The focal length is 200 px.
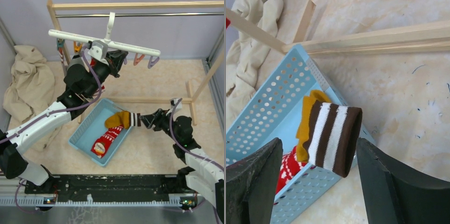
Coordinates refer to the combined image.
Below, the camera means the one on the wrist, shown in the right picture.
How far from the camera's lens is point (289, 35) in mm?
561

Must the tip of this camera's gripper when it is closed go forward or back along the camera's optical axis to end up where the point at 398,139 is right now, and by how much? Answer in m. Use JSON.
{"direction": "forward", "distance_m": 0.106}

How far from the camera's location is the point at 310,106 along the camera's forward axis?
0.221m

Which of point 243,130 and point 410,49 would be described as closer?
point 410,49

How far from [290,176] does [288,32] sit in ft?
1.415

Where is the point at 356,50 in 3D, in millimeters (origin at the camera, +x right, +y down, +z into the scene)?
(29, -100, 333)

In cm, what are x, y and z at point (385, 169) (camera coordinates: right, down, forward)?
(2.0, 2.5, 8.8)

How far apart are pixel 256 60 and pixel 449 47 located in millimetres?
525

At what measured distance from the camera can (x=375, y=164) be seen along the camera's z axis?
0.097 metres

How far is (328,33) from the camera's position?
438 mm

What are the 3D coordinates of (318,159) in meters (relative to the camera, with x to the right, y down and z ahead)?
(-0.020, 0.048, 0.202)

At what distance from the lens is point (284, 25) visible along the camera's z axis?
60.8 centimetres

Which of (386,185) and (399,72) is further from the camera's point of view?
(399,72)

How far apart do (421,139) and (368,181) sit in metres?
0.148

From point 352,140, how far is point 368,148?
80mm

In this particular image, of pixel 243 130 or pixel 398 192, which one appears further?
pixel 243 130

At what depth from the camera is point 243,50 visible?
27.20 inches

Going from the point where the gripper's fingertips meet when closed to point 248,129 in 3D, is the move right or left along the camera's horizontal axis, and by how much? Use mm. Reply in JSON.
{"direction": "left", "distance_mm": 171}

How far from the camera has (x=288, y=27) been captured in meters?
0.583

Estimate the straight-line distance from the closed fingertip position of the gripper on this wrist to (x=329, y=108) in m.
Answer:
0.065

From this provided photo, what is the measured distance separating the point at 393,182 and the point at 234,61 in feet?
2.549

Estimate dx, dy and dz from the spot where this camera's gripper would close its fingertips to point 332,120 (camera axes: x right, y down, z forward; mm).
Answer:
(8, -13, 55)

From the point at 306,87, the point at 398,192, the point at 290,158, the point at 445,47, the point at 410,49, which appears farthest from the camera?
the point at 306,87

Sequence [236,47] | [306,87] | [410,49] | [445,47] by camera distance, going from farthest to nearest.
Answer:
[236,47] → [306,87] → [410,49] → [445,47]

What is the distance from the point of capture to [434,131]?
0.231 metres

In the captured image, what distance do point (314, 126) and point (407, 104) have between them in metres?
0.127

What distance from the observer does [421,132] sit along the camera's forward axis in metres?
0.240
